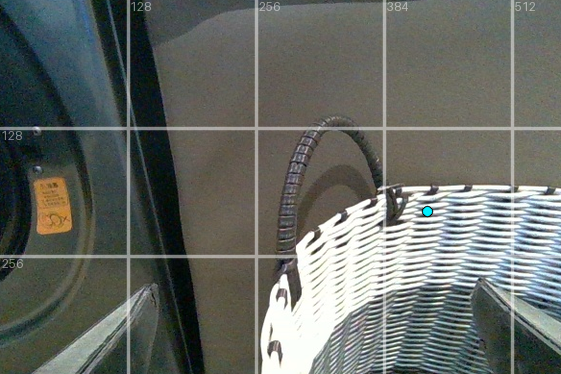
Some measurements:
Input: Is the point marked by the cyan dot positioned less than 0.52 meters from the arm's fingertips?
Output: Yes.
